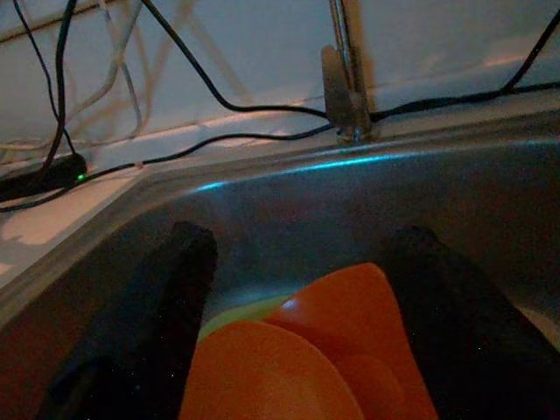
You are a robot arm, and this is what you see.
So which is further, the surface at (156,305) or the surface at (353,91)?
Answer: The surface at (353,91)
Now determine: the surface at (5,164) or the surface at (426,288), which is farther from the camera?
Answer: The surface at (5,164)
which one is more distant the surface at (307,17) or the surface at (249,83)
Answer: The surface at (249,83)
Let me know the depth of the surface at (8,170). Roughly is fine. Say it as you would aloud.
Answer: Five hundred seventy-two millimetres
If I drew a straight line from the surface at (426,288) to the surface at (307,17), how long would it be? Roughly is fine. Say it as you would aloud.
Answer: Three hundred sixty-one millimetres
